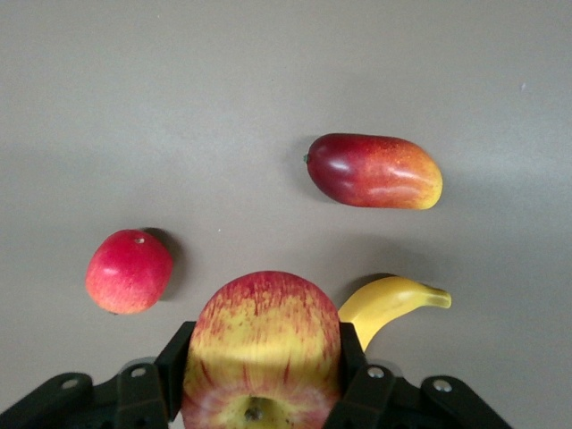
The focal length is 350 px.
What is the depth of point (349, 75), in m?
0.33
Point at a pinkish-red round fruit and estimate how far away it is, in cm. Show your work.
Location: (130, 268)
Endpoints: (109, 311), (148, 234)
Apparent size = sqrt((148 - 109)**2 + (311 - 234)**2) = 86 px
Physical size ~ 7.7 cm
Distance from the camera = focal length * physical size / apparent size = 350 * 7.7 / 86 = 31.3 cm
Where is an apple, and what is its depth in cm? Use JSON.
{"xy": [263, 357], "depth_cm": 11.7}
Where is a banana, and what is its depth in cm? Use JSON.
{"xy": [386, 298], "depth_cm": 32.6}
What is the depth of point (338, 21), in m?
0.32
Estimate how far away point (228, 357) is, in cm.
11.7
